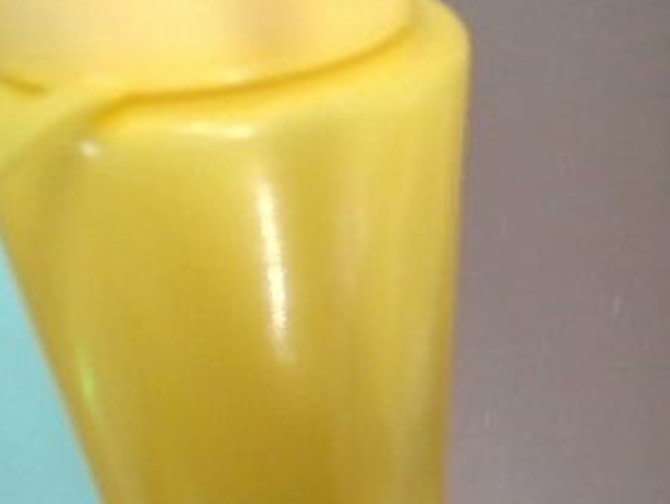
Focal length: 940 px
Q1. Depth of the surface at (261, 254) from the viewer?
A1. In this image, the depth of the surface at (261, 254) is roughly 7.6 centimetres.

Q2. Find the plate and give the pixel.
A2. This photo doesn't show any plate.

Q3. how far the yellow mustard bottle at (239, 399) from the surface at (355, 141)
A3. From the yellow mustard bottle at (239, 399) to the surface at (355, 141) it is 2.4 centimetres.

